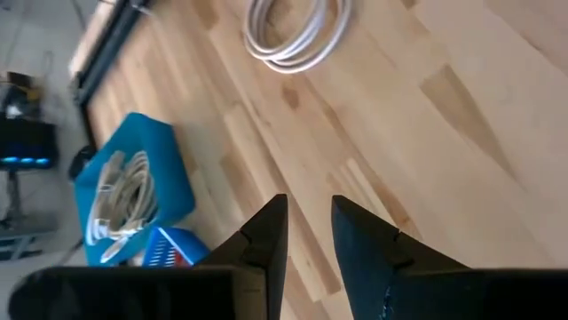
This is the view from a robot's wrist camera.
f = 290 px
The in-plane displacement between the gripper axis and the coil at x=293, y=32 amounts to 0.1 in to the left and 3.4 in up.
The forward offset of the coil at x=293, y=32 from the gripper's fingertips along the approach axis is 12.0 in.
